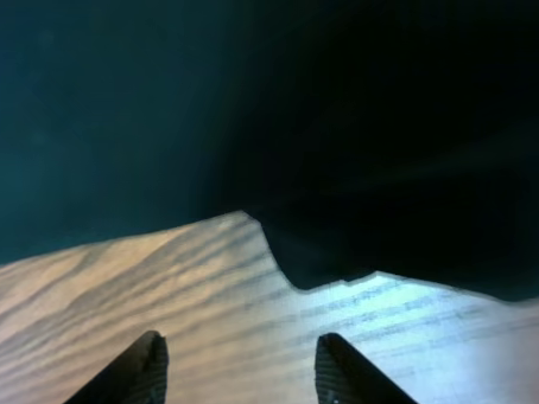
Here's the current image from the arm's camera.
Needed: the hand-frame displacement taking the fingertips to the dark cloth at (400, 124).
Right: 4.3cm / up: 5.0cm / forward: 3.2cm
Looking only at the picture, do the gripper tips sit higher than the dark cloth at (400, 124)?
No
